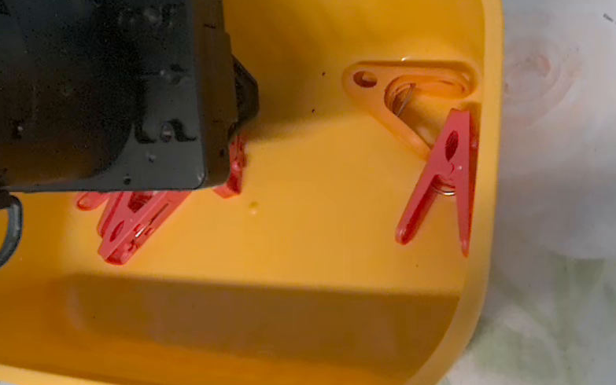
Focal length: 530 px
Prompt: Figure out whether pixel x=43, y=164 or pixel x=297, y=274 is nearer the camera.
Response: The closer one is pixel x=43, y=164.

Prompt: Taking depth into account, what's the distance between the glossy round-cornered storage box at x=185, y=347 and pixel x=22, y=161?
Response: Best guess: 0.139 meters.

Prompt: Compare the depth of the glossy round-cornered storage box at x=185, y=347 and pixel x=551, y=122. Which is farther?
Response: Probably the glossy round-cornered storage box at x=185, y=347.

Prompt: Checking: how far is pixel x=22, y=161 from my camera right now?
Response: Its depth is about 0.140 meters.

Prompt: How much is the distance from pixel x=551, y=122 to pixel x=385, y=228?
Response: My estimate is 0.080 meters.

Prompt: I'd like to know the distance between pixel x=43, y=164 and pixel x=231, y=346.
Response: Close to 0.128 meters.

